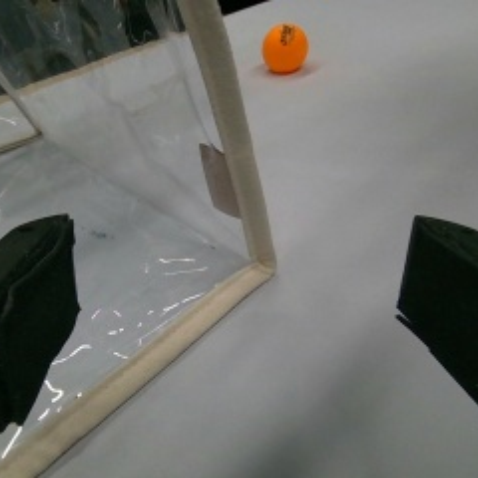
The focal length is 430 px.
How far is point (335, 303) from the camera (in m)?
0.177
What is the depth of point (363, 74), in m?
0.367
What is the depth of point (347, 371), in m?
0.152
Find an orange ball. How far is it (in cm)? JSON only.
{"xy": [283, 44], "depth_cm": 36.3}
